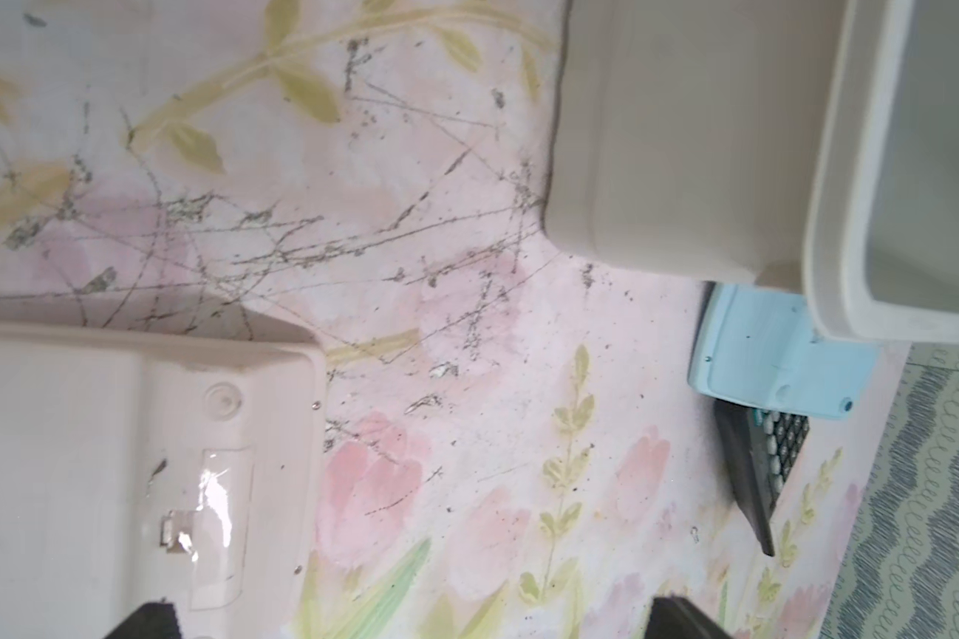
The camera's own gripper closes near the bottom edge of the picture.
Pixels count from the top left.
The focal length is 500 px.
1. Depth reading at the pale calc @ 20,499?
Roughly 6.1 inches.
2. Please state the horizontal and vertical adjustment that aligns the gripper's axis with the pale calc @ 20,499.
Left 4.9 inches; down 0.9 inches.
